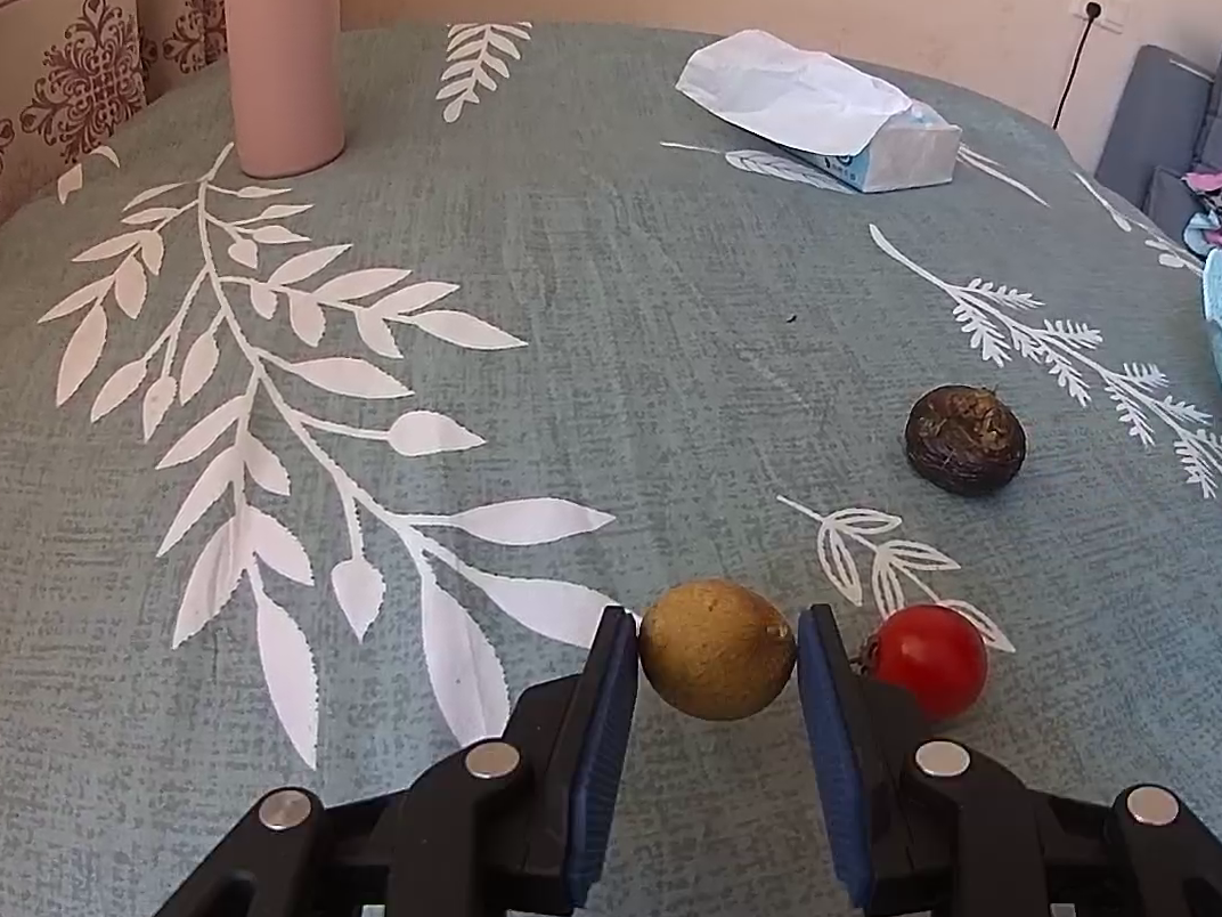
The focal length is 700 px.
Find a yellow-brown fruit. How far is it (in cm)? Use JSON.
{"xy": [717, 650], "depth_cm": 11.4}
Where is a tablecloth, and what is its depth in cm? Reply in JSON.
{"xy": [542, 332], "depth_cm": 23.9}
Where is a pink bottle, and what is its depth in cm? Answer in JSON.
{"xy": [282, 29], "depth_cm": 25.3}
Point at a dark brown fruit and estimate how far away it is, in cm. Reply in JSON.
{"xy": [964, 443], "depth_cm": 20.7}
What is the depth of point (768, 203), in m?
0.333
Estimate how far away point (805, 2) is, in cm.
110.9
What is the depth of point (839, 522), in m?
0.199
